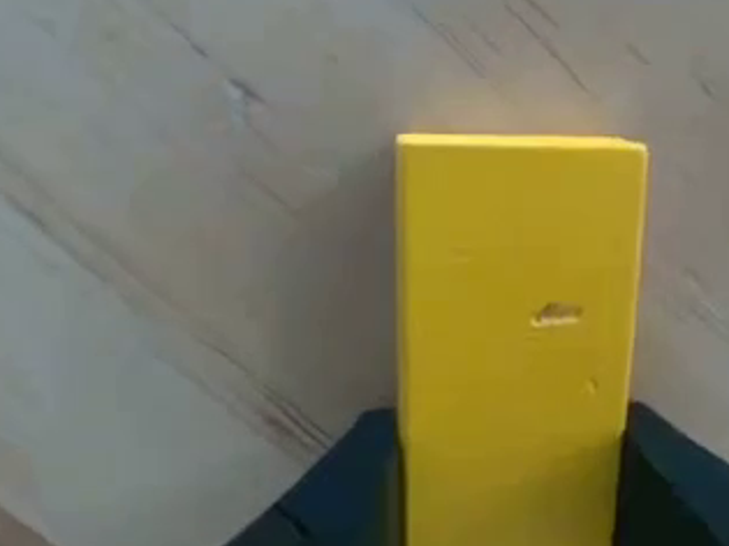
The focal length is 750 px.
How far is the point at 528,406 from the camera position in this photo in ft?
0.272

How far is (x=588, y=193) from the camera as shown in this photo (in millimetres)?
78

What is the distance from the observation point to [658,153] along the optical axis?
87 mm

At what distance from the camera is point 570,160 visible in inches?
3.04

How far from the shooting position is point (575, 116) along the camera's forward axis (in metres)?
0.086

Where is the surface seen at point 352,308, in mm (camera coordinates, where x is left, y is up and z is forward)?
(1, -5, 93)

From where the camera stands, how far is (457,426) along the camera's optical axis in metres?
0.084

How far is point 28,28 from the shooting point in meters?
0.087

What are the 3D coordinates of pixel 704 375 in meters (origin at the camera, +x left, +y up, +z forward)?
(-0.044, -0.013, 0.093)

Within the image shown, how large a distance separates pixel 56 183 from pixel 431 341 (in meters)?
0.048

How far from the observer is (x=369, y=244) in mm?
91

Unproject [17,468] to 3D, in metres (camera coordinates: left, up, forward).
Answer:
(0.045, -0.026, 0.099)

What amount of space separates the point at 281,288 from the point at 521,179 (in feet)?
0.107

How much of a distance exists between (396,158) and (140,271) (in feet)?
0.116

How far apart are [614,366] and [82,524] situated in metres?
0.072

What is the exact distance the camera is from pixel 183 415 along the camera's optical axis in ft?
0.320

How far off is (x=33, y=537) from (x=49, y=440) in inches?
0.58

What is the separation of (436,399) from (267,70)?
0.042m
